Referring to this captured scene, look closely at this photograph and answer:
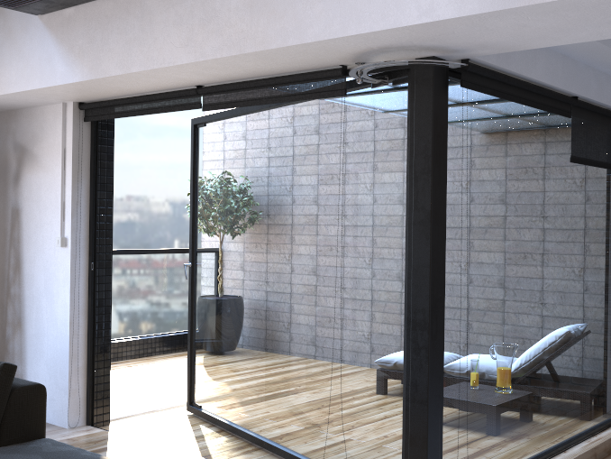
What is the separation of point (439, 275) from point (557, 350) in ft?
4.82

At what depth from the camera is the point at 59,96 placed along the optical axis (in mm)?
4906

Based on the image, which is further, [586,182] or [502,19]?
[586,182]

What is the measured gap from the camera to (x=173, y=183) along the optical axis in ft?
142

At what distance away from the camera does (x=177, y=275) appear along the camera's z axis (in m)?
8.45

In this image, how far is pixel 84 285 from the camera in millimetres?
5172

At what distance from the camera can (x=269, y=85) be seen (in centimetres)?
404

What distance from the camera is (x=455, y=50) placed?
3.34 metres

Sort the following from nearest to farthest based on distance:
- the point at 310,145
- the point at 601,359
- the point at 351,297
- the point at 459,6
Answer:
1. the point at 459,6
2. the point at 351,297
3. the point at 310,145
4. the point at 601,359

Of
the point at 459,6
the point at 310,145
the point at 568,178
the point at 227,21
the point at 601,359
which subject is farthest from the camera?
the point at 601,359

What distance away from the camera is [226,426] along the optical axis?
16.9ft

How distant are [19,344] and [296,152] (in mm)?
2445

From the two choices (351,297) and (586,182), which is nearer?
(351,297)

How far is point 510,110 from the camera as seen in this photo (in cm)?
410

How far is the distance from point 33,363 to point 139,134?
127ft

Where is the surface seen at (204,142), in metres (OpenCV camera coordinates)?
(-0.69, -0.60, 5.52)

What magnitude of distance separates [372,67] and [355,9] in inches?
14.6

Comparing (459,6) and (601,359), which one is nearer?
(459,6)

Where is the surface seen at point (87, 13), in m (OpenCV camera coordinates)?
(-1.15, -1.15, 4.30)

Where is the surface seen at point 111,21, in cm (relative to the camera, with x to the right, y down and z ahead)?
(-100, -107, 416)

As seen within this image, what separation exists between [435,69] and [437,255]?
0.82 metres

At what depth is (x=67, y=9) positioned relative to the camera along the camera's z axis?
4427 millimetres

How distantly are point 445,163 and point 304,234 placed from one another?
3.62 ft
